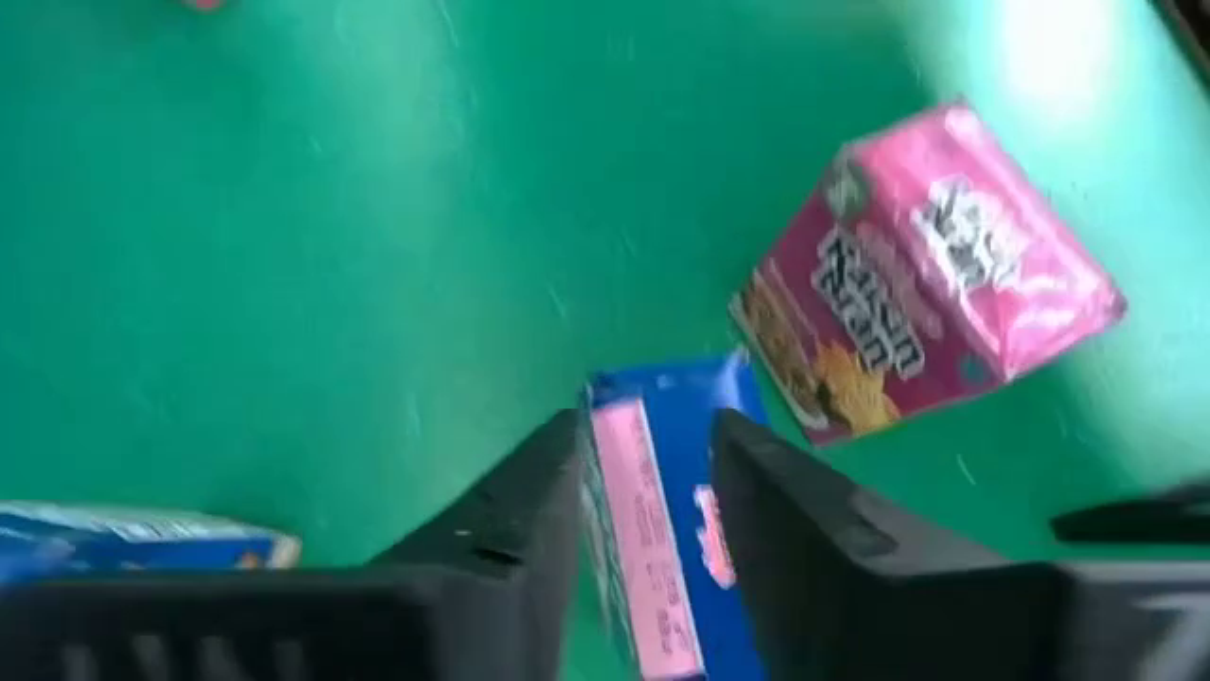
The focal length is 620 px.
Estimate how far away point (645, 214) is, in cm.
28.6
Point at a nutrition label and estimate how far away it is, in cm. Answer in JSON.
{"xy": [666, 640], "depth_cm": 11.8}
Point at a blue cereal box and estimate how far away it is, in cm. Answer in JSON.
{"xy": [653, 526], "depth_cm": 12.3}
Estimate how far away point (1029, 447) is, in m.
0.261
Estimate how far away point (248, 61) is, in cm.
30.2
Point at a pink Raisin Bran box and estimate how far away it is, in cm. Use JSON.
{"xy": [927, 286], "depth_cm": 15.4}
